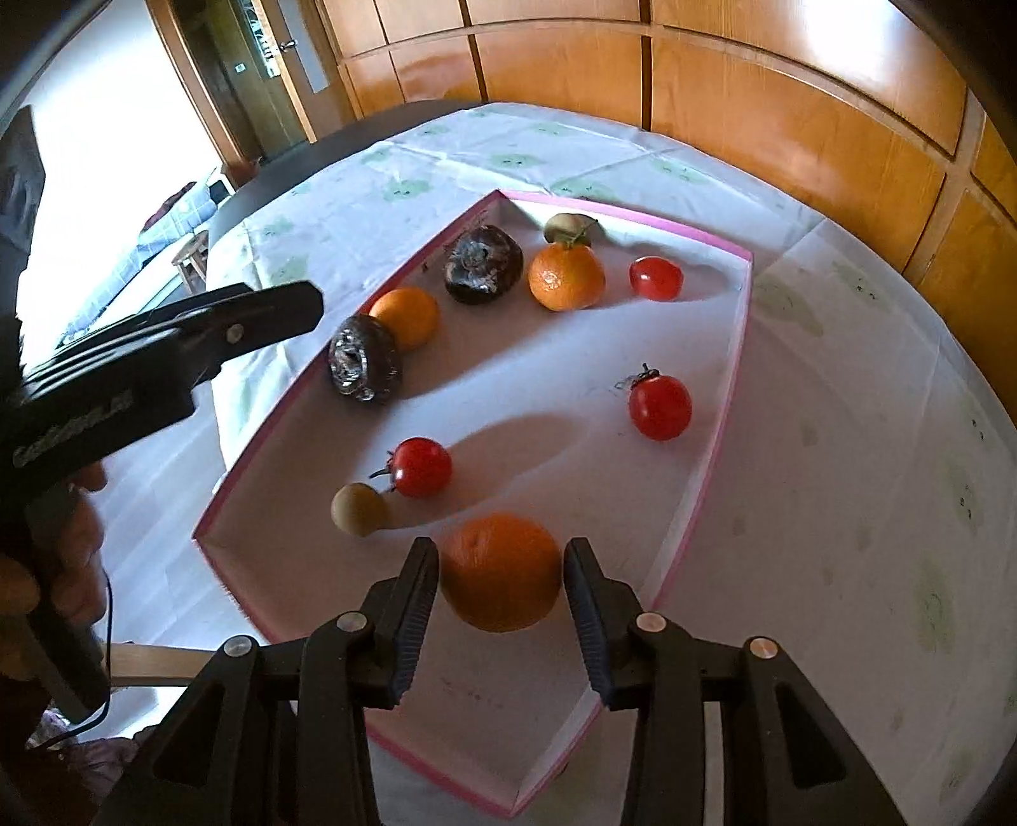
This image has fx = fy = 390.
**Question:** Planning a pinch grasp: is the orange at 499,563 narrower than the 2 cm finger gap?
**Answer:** No

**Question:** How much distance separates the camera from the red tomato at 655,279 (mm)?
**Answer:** 194 mm

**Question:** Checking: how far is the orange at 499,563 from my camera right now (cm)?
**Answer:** 9.9 cm

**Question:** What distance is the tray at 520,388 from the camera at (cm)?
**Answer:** 19.3 cm

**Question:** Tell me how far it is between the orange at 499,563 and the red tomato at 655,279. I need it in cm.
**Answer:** 17.8 cm

